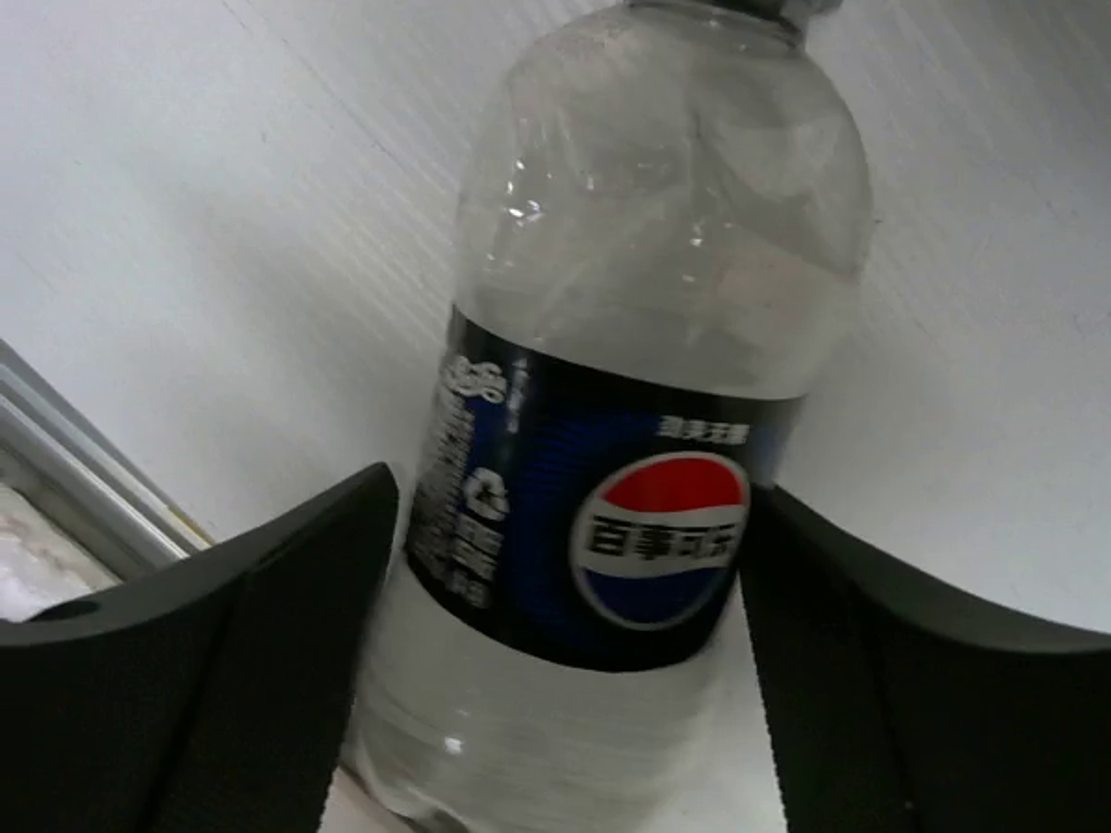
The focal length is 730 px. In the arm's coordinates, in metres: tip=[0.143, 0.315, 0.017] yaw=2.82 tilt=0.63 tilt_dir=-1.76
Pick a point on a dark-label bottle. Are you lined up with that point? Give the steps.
Dark-label bottle: at (603, 507)
Where the gripper would land if it went straight down: (563, 485)
Error right in the picture ≈ 0.013 m
Error up in the picture ≈ 0.017 m, after correcting for the viewing angle (in raw pixels, the point is below the landing spot)
Picture right, in the arm's axes = (cos(yaw), sin(yaw)) = (cos(2.82), sin(2.82)) = (-0.949, 0.316)
Picture up, in the arm's axes = (-sin(yaw), cos(yaw)) = (-0.316, -0.949)
Move = error right · picture right + error up · picture up = 0.013 · (-0.949, 0.316) + 0.017 · (-0.316, -0.949) = (-0.018, -0.012) m
Target = tip + move = (0.143, 0.315) + (-0.018, -0.012) = (0.125, 0.303) m
Distance to move = √((-0.018)² + (-0.012)²) = 0.022 m
Lined up (within 0.02 m)? 0.022 ≥ 0.02, so no
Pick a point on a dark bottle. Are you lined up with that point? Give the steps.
Dark bottle: at (650, 192)
Where the gripper would land if it went straight down: (563, 485)
Error right in the picture ≈ 0.018 m
Error up in the picture ≈ 0.057 m
Picture right, in the arm's axes = (cos(yaw), sin(yaw)) = (cos(2.82), sin(2.82)) = (-0.949, 0.316)
Picture up, in the arm's axes = (-sin(yaw), cos(yaw)) = (-0.316, -0.949)
Move = error right · picture right + error up · picture up = 0.018 · (-0.949, 0.316) + 0.057 · (-0.316, -0.949) = (-0.035, -0.048) m
Target = tip + move = (0.143, 0.315) + (-0.035, -0.048) = (0.108, 0.267) m
Distance to move = √((-0.035)² + (-0.048)²) = 0.059 m
Lined up (within 0.02 m)? 0.059 ≥ 0.02, so no
